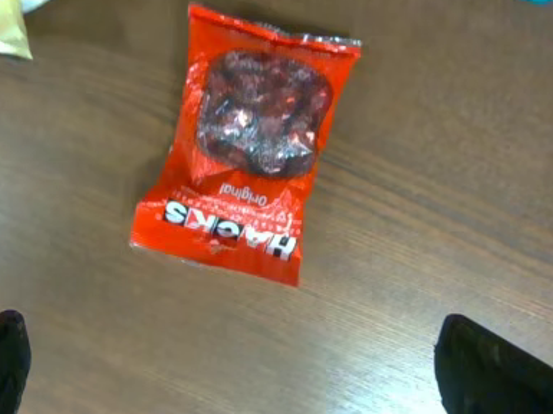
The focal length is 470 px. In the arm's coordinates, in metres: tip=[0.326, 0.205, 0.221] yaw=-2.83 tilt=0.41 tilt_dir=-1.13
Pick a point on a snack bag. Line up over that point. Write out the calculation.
Snack bag: at (220, 216)
Spot straight below the gripper: (250, 214)
Gap right in the image ≈ -0.020 m
Gap up in the image ≈ -0.002 m
Image right, in the arm's axes = (cos(yaw), sin(yaw)) = (cos(-2.83), sin(-2.83)) = (-0.952, -0.307)
Image up, in the arm's axes = (-sin(yaw), cos(yaw)) = (0.307, -0.952)
Move = gap right · image right + gap up · image up = -0.020 · (-0.952, -0.307) + (-0.002) · (0.307, -0.952) = (0.018, 0.008) m
Target = tip + move = (0.326, 0.205) + (0.018, 0.008) = (0.344, 0.213) m
Length of the move = √(0.018² + 0.008²) = 0.01970 m
Lined up already (within 0.02 m)? 0.01970 < 0.02, so yes
